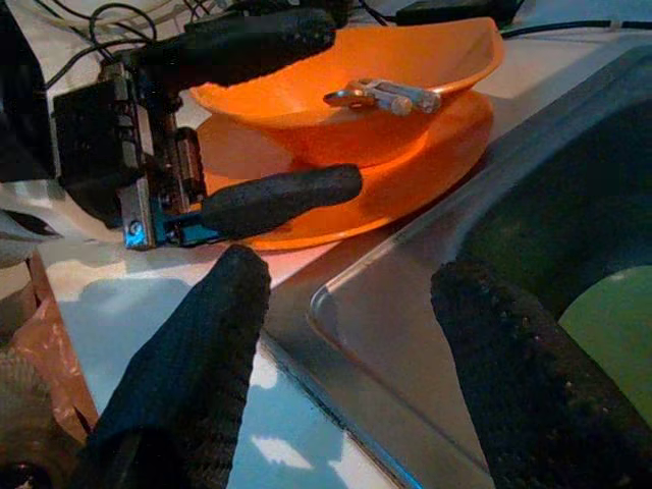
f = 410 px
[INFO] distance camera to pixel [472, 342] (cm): 8.4
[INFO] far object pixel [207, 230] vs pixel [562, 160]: pixel [562, 160]
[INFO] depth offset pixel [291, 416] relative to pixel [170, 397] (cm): 9.0
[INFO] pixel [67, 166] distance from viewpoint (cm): 14.0
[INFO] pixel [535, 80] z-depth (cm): 34.3
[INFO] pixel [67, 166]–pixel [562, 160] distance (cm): 28.4
